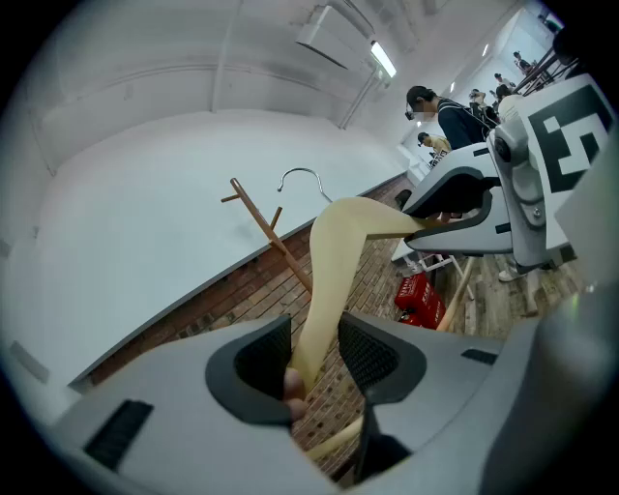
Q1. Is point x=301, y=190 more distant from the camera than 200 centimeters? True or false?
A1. False.

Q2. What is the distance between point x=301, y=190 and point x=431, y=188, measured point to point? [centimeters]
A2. 95 centimeters.

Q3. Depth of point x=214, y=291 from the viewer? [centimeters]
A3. 63 centimeters.

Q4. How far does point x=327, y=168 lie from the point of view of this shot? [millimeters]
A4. 1284 millimeters.

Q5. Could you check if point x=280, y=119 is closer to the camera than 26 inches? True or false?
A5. False.

